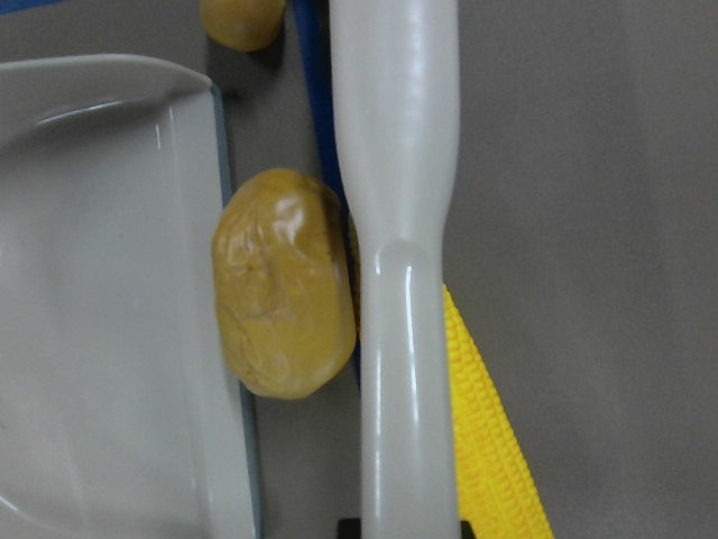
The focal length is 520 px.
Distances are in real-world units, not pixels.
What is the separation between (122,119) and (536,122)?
0.185 m

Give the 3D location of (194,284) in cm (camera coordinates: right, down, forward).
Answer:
(-7.6, 0.8, 23.8)

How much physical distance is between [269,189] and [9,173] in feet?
0.457

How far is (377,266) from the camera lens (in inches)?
5.36

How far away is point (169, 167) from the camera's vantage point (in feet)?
0.771

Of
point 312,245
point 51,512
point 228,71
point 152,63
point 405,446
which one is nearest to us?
point 405,446

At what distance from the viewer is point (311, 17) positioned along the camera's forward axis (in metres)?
0.228

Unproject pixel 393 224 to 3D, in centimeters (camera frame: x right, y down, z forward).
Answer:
(0.9, -1.2, 13.7)

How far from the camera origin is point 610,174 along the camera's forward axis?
228mm

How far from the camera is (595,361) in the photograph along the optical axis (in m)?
0.235

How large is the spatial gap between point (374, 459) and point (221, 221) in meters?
0.110

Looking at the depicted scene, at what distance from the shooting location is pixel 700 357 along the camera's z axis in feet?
0.763

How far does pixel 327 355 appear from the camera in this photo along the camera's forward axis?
19.3 centimetres

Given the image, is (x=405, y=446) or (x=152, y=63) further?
(x=152, y=63)

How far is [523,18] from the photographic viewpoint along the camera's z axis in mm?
223

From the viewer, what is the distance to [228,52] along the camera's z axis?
0.232 meters

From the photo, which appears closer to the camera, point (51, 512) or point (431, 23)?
point (431, 23)

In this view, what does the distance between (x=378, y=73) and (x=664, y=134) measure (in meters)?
0.153

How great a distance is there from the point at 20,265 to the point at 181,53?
125 mm

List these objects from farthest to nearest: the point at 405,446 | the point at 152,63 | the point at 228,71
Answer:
the point at 228,71 > the point at 152,63 > the point at 405,446

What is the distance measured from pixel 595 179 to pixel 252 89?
0.515ft

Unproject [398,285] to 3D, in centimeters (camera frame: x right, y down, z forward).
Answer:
(1.0, 0.5, 13.4)
